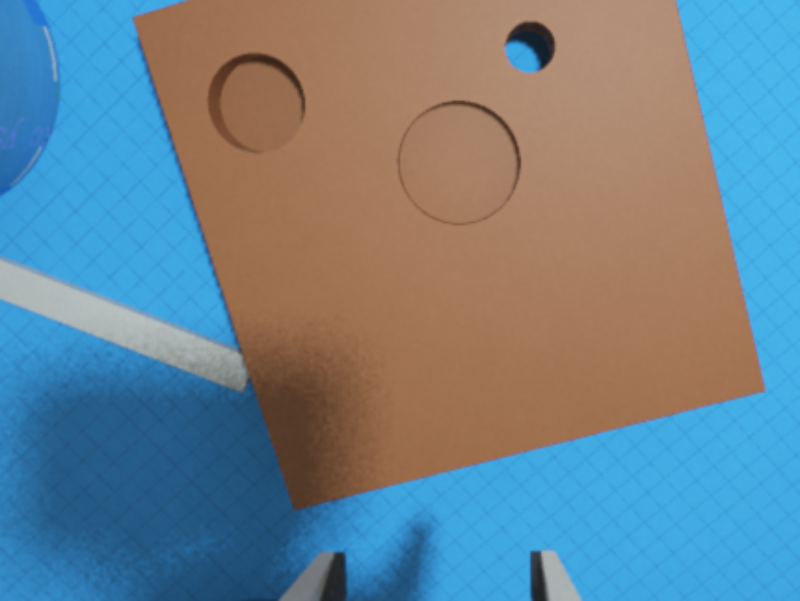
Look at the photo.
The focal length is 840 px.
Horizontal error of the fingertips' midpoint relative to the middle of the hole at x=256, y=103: 5 inches
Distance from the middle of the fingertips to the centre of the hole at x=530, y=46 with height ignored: 4 inches
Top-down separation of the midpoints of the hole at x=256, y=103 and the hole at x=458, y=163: 3 inches
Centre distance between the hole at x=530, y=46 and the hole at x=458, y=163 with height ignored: 2 inches
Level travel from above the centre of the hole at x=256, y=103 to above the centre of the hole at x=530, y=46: 4 inches
